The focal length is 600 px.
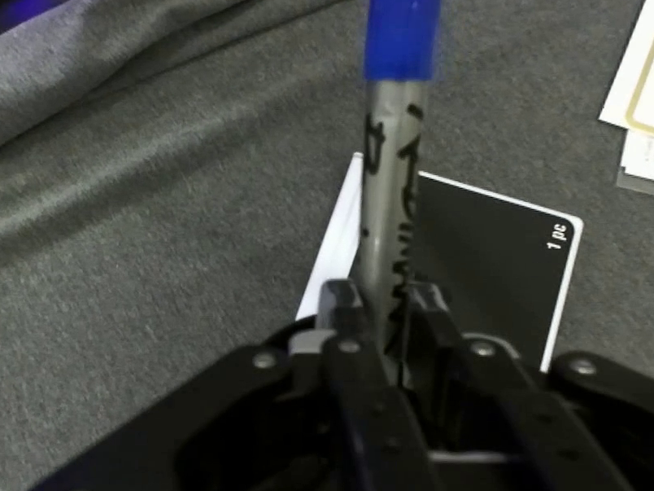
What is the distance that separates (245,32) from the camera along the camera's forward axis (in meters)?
0.36

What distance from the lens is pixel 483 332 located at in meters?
0.30

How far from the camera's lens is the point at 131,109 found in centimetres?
34.7

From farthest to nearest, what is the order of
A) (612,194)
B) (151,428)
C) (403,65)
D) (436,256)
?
(612,194)
(436,256)
(403,65)
(151,428)

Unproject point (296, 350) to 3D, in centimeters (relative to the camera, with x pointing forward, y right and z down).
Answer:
(13.3, -0.7, 2.3)

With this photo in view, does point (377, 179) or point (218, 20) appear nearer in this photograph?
point (377, 179)

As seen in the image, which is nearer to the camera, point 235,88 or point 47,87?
point 47,87

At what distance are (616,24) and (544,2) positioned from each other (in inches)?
1.70

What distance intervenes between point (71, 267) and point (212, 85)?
134mm

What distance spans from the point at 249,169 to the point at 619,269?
20.5 centimetres

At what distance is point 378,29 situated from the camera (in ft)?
0.46

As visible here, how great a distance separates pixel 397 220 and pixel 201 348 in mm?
187

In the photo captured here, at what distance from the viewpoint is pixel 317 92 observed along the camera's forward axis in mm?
350

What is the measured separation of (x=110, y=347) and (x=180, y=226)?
0.246 feet

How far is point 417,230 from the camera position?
318 millimetres

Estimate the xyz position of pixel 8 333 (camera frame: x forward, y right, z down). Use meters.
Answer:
(0.306, -0.170, 0.047)

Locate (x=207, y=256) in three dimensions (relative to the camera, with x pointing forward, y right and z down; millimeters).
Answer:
(321, -65, 6)

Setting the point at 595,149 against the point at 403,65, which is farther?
the point at 595,149

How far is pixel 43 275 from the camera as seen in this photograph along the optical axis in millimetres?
315

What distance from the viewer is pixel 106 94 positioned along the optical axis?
34.8 centimetres

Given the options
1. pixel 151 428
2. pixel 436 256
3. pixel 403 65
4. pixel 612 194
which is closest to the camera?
pixel 151 428

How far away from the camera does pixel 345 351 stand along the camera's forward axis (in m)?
0.12

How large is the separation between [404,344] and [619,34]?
29.6 centimetres
